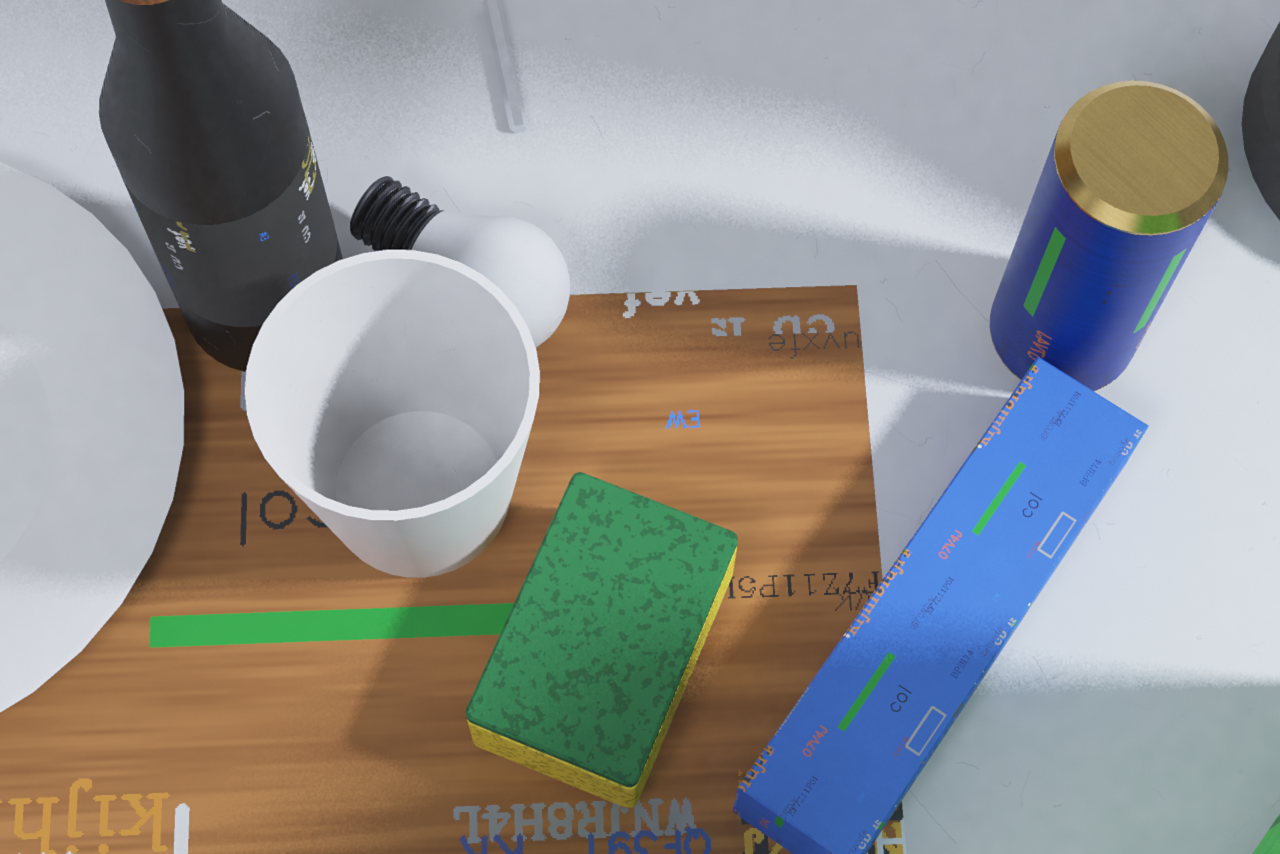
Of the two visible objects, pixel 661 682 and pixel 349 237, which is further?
pixel 349 237

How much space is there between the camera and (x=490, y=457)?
0.758m

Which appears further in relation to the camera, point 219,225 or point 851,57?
point 851,57

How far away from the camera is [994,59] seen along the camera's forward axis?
82.5 centimetres

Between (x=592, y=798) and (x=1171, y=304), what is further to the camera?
(x=1171, y=304)

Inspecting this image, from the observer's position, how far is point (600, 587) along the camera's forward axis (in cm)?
70.5

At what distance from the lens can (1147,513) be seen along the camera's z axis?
0.757 m

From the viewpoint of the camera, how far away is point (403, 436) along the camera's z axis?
0.761 metres

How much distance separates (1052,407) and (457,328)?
201 millimetres

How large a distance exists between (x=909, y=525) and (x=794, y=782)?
0.115 metres

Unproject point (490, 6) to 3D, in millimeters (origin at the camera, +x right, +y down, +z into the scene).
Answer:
(-57, -160, 825)

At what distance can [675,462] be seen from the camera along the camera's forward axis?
762mm

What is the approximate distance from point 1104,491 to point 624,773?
0.608 feet

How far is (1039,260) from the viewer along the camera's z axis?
70.1 cm

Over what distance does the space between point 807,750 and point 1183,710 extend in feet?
0.452

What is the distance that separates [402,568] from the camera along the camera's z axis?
729 mm

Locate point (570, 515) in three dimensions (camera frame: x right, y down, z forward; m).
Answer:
(-0.023, 0.029, 0.714)
